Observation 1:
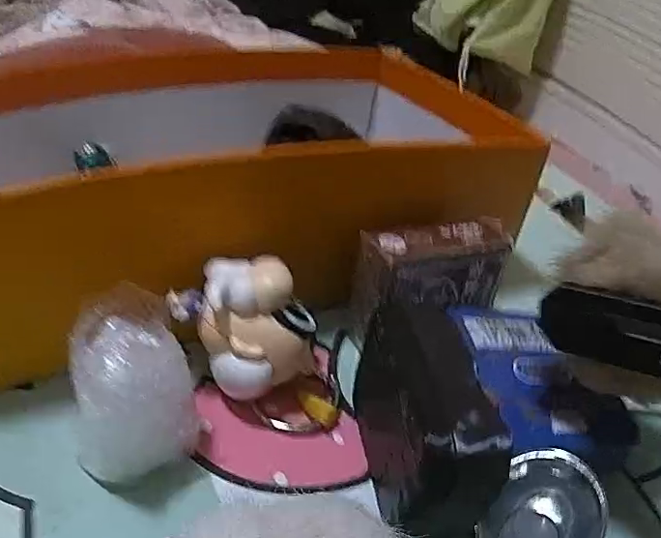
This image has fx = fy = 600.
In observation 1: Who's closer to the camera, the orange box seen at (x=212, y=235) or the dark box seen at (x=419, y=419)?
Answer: dark box
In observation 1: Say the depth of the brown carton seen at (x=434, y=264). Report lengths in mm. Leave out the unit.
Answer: 195
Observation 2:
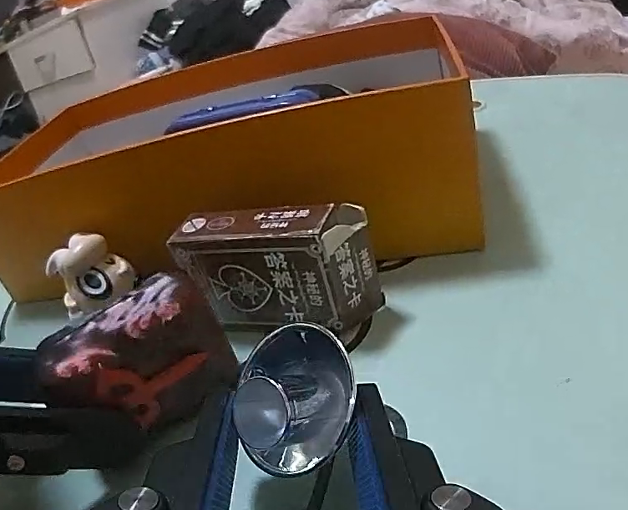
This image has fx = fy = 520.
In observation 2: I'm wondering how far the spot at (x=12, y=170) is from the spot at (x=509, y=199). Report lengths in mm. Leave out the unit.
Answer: 286
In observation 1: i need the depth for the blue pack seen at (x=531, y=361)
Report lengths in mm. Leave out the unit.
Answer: 175
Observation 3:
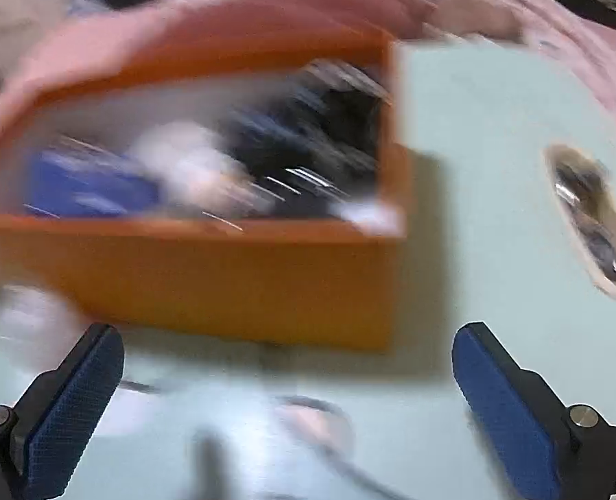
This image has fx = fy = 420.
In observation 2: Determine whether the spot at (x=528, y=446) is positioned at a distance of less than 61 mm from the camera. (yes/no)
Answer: no
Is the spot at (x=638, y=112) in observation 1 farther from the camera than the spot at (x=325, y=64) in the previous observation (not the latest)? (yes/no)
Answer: yes
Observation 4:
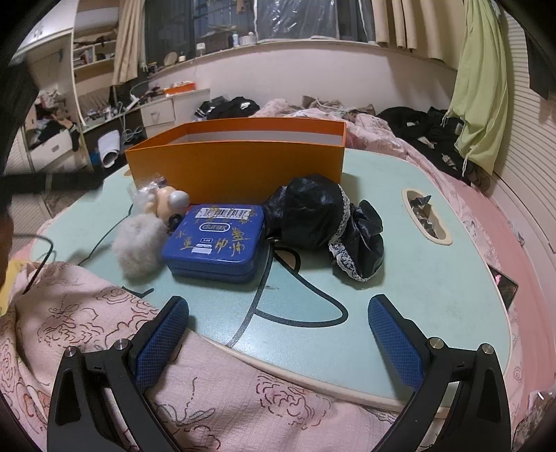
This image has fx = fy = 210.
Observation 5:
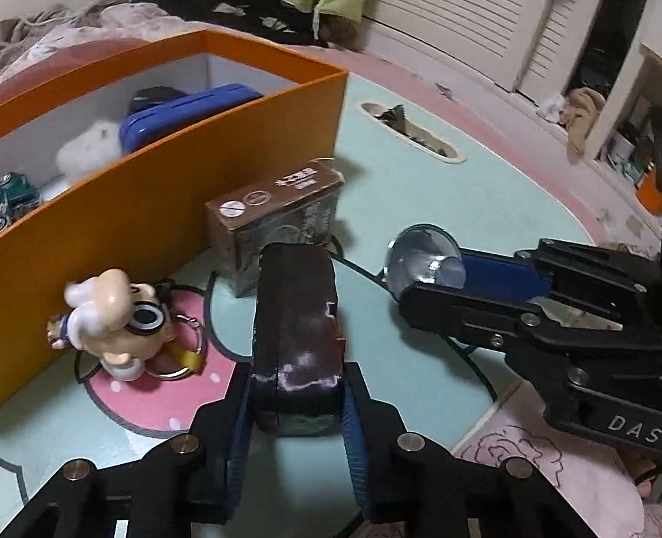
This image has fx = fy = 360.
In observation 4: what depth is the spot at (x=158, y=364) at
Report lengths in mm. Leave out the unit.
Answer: 67
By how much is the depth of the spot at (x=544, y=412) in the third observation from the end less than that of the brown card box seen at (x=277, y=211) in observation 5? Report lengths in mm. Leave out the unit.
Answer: 87
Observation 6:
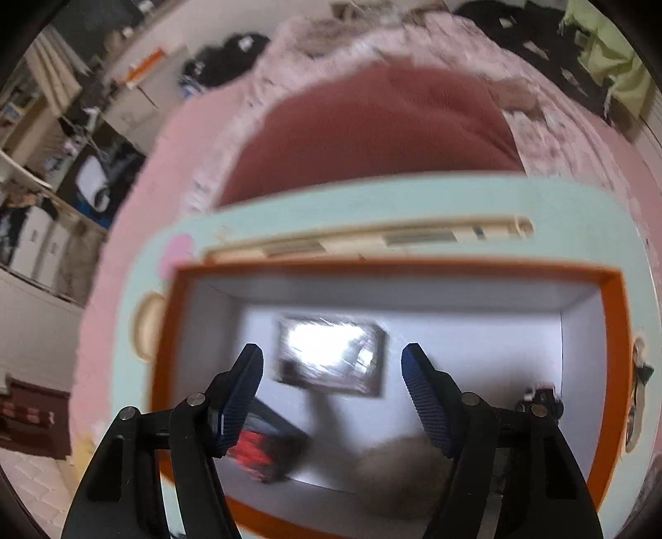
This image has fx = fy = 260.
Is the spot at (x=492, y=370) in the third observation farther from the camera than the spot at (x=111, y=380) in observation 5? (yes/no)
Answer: no
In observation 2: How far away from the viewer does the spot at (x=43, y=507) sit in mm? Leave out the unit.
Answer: 150
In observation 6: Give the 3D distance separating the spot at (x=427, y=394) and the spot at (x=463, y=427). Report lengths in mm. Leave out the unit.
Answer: 23
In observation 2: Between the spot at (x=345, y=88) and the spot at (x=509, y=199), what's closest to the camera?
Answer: spot at (x=509, y=199)
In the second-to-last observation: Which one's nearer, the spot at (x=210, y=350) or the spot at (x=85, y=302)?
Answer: spot at (x=85, y=302)
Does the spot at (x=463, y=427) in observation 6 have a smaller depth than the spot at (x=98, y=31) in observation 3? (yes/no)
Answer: yes
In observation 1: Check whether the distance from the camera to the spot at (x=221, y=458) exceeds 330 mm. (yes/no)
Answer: no
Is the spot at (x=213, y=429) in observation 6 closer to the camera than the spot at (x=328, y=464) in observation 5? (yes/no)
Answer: yes
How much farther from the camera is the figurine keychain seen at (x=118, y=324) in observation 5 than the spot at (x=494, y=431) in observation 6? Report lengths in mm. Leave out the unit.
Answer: 62
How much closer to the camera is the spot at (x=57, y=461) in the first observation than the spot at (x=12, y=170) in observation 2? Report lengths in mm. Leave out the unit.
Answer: 107
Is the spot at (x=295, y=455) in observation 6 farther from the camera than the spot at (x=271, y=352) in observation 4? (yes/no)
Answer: yes
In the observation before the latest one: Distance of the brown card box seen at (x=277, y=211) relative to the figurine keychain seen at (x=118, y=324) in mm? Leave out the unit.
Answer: 82
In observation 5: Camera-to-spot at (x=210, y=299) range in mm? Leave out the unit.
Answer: 168
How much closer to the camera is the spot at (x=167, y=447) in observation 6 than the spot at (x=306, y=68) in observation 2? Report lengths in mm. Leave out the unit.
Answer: 236
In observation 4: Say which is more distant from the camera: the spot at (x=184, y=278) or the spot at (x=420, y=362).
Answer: spot at (x=184, y=278)
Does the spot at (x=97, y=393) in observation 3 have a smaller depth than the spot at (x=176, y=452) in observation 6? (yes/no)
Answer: no
